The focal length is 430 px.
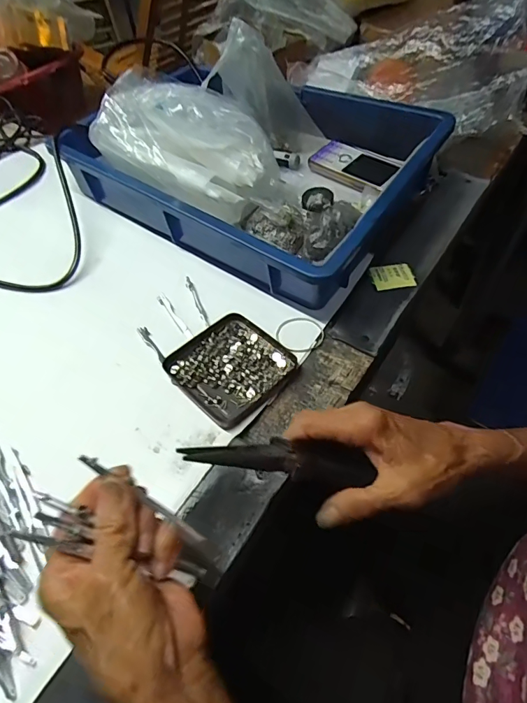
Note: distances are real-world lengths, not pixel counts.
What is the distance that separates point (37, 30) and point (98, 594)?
3.624 ft

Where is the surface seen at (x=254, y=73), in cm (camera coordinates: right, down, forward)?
(-1.1, -34.6, 53.2)

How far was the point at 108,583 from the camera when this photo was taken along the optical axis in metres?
0.20

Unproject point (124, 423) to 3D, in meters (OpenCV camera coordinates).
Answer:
(-0.125, 0.065, 0.385)

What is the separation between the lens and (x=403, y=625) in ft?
1.42

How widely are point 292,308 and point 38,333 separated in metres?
0.28

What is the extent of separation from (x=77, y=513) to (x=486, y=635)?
0.886ft

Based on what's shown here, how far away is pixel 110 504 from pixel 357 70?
704mm

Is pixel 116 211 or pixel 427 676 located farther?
pixel 116 211

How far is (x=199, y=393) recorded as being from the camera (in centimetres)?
39.2

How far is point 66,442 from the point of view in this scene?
37.7 centimetres

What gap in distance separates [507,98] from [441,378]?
0.76 m

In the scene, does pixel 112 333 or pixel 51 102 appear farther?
pixel 51 102

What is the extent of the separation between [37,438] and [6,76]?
88.4 cm

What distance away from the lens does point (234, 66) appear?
0.52 meters

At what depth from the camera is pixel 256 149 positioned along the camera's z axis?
489 mm

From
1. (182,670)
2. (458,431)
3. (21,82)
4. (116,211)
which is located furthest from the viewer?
(21,82)

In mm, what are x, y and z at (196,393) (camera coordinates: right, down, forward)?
(-62, 38, 394)

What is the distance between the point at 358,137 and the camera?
583mm

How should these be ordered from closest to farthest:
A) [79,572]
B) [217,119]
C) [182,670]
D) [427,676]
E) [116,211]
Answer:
[182,670], [79,572], [427,676], [217,119], [116,211]

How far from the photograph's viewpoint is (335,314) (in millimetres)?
443

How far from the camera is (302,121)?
59.7 cm
